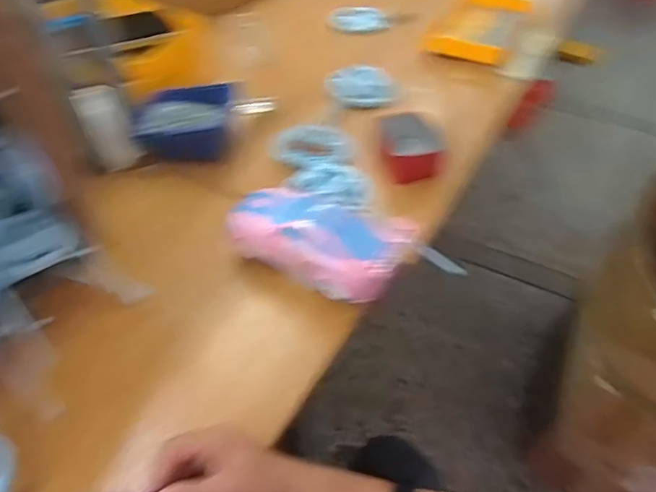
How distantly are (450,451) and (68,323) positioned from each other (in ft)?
3.15

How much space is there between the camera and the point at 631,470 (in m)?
0.94

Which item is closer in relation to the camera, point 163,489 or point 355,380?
point 163,489

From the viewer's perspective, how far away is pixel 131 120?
0.71 m

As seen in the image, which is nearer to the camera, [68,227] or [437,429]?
[68,227]

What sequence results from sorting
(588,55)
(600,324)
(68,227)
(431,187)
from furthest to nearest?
(588,55) > (600,324) > (431,187) > (68,227)

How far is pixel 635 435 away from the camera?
0.88 m

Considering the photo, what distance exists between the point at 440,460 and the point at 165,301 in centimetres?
89.2

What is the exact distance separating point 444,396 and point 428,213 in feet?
2.25

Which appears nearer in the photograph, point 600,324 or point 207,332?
point 207,332

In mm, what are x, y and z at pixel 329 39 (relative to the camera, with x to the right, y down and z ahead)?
(3, -429, 1043)

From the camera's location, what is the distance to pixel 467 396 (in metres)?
1.22

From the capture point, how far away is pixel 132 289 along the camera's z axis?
21.92 inches

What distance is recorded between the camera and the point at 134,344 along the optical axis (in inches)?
20.54

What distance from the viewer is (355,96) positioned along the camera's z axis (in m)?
0.82

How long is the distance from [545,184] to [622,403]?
108.7cm

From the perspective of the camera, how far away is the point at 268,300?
58.2cm

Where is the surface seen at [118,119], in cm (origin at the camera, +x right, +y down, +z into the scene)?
(-29.3, -17.7, 69.9)

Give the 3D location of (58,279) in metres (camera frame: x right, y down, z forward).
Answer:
(-0.293, 0.037, 0.544)

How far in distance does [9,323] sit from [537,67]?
91.68 inches

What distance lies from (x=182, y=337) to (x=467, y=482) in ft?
2.91

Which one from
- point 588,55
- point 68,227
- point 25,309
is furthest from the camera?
point 588,55

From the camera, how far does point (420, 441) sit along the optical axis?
121.2 cm
